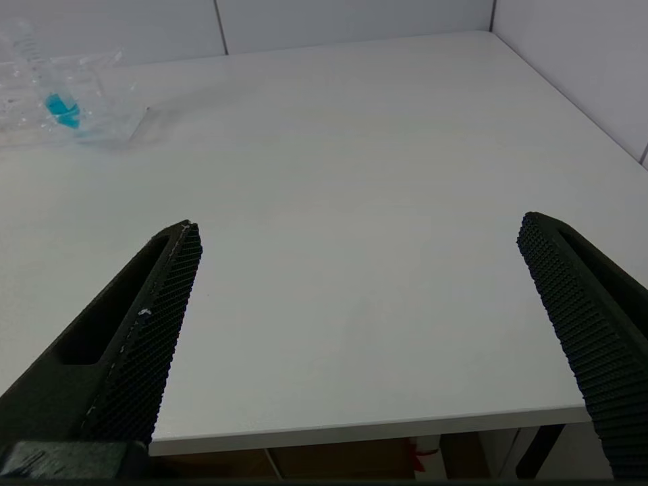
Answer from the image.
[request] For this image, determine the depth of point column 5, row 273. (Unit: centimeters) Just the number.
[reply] 35.2
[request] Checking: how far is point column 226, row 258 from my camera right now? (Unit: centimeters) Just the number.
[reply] 35.1
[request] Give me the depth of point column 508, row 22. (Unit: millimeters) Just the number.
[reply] 664
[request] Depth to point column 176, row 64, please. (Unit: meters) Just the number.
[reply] 0.718
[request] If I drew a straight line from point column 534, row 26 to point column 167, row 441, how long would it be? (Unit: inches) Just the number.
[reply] 25.4
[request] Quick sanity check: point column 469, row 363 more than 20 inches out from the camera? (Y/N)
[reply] N
